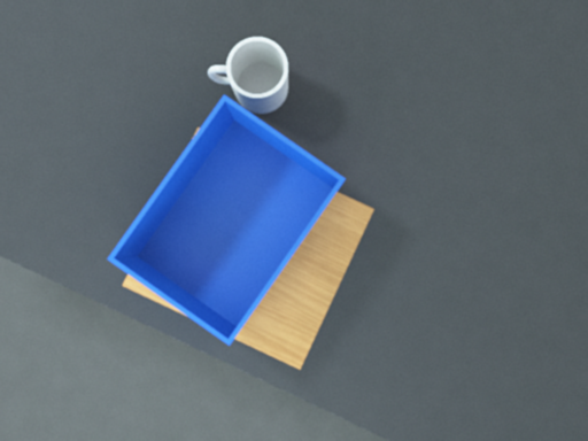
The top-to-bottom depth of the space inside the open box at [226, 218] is 5 inches.
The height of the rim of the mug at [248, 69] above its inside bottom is 4 inches.
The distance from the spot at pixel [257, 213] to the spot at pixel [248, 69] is 9 inches.
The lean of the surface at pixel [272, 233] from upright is 90 deg.
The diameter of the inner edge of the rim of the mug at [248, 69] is 3 inches.
